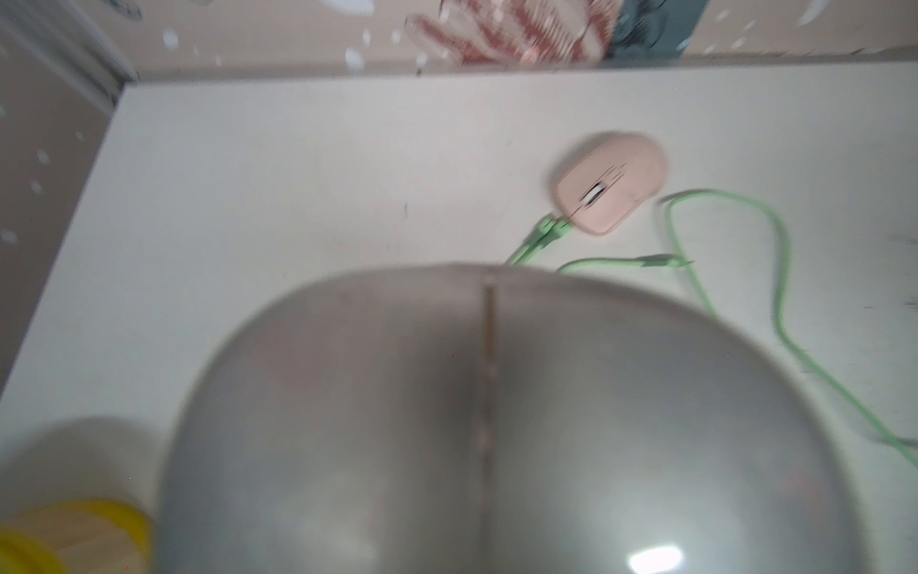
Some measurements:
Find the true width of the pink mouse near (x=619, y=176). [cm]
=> approximately 5.4 centimeters
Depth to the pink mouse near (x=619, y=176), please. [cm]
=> approximately 24.8 centimeters
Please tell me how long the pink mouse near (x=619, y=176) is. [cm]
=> approximately 9.4 centimeters
